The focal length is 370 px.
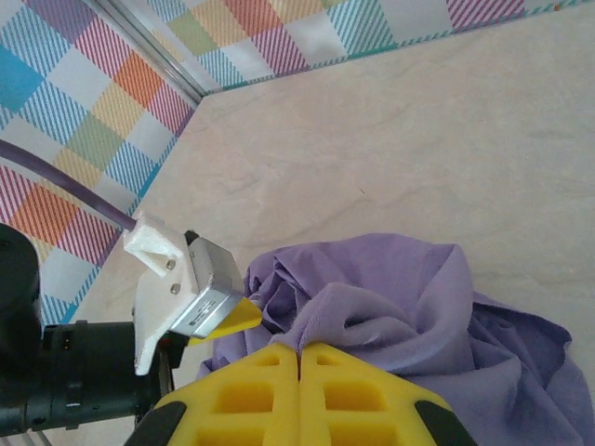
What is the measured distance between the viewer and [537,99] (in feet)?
1.23

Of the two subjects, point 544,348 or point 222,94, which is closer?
point 544,348

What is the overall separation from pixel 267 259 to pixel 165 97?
25.26 inches

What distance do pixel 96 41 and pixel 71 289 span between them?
505 millimetres

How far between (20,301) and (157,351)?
8.9 centimetres

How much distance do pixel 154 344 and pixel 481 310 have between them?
22.3 centimetres

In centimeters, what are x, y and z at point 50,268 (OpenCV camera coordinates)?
(-46.9, 8.7, 70.0)

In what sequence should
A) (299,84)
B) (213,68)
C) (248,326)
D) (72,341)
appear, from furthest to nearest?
(213,68)
(299,84)
(248,326)
(72,341)

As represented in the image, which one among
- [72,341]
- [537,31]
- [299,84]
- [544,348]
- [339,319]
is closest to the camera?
[339,319]

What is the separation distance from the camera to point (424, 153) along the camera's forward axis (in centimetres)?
42.1

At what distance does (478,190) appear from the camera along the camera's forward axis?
1.186ft

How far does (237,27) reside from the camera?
0.67 metres

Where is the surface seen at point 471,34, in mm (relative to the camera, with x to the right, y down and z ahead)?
(236, -250, 477)

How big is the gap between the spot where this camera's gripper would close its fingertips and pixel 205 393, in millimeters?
31

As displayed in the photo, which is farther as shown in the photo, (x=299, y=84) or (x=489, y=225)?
(x=299, y=84)

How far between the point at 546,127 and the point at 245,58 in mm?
568

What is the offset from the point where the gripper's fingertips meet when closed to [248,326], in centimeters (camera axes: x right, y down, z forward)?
(-3.8, 4.9, 20.8)

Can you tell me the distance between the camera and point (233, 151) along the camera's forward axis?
65.7 centimetres

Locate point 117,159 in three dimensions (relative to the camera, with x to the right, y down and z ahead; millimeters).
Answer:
(-378, -140, 783)

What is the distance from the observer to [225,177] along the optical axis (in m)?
0.63

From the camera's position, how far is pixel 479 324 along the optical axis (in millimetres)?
254

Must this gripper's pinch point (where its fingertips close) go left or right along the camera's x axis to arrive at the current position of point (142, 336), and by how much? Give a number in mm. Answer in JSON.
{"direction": "left", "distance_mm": 86}

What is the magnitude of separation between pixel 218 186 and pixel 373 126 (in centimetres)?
28.2

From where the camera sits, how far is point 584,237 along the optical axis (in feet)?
0.95

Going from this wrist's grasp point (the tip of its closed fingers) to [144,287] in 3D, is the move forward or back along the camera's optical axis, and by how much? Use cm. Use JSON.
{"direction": "forward", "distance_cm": 12.7}

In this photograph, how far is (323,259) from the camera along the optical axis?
350 millimetres

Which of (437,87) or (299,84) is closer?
(437,87)
